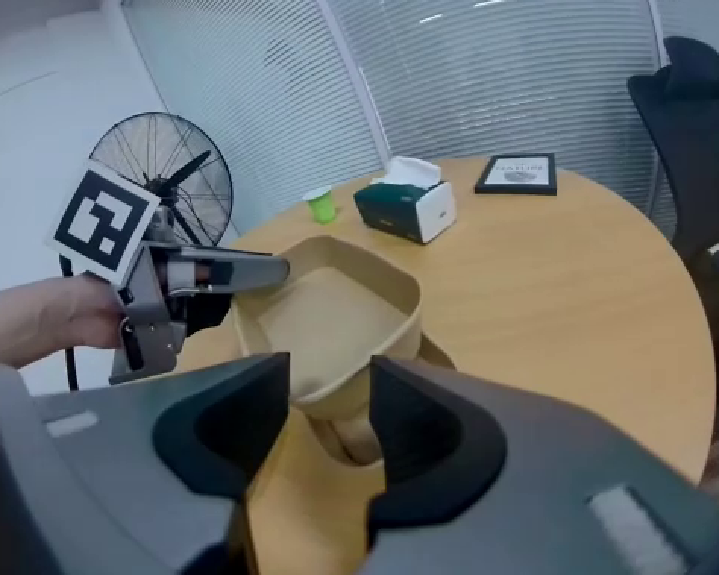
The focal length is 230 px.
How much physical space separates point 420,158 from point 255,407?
879 millimetres

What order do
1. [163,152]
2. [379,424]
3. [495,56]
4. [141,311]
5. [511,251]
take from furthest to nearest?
[163,152] → [495,56] → [511,251] → [141,311] → [379,424]

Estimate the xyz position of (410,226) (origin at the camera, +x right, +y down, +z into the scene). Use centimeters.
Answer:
(7.9, -9.1, 34.1)

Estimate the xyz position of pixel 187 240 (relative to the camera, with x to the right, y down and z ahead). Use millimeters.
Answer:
(-909, -221, 997)

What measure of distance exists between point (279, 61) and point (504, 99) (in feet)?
2.669

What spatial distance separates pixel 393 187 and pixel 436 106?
0.538 metres

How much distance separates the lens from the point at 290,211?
727mm

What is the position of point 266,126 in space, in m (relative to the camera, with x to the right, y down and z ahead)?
(-0.400, -0.696, 0.792)

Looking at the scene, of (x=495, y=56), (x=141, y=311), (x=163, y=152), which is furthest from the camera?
(x=163, y=152)

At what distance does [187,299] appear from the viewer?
177 mm

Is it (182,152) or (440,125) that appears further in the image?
(182,152)

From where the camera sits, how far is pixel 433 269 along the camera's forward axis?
12.09 inches

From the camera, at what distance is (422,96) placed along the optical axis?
585 millimetres

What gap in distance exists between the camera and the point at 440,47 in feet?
1.493

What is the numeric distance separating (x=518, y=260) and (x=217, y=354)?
437 millimetres

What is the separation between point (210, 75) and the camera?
63.6 cm

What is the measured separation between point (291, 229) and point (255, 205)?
74.6 cm

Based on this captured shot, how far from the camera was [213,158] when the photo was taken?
79.4 centimetres

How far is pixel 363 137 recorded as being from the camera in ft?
2.433

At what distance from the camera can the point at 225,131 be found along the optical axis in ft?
2.773

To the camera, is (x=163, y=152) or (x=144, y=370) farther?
(x=163, y=152)

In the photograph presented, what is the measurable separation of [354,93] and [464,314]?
0.808 metres

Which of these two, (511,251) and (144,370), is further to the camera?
(511,251)
